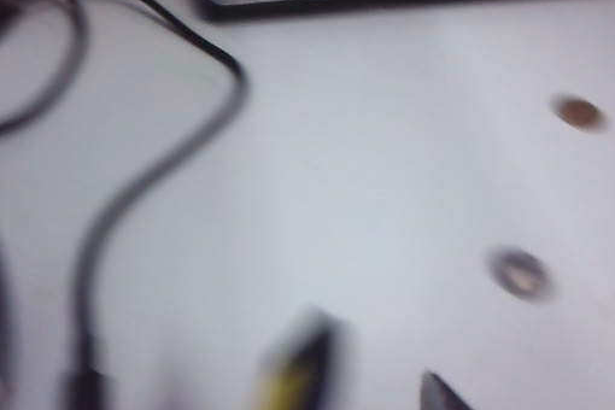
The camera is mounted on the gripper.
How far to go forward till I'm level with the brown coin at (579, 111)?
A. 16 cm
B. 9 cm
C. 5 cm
A. 16 cm
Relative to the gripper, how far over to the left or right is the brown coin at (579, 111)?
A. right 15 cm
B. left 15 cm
A. right 15 cm
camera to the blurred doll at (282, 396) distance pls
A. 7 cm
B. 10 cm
B. 10 cm
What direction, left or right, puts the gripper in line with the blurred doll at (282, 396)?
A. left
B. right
B. right
